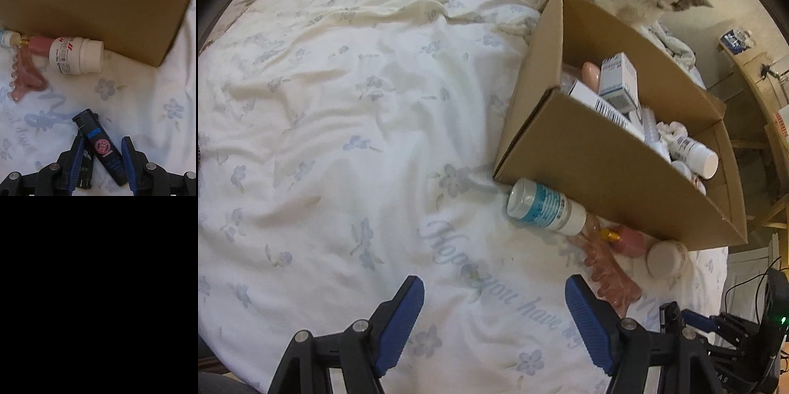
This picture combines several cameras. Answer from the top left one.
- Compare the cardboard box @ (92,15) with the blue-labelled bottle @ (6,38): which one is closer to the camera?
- The cardboard box.
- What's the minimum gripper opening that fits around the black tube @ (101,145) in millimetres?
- 18 millimetres.
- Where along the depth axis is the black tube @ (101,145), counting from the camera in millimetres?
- 112 millimetres.
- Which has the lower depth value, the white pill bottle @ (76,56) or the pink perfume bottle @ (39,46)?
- The white pill bottle.
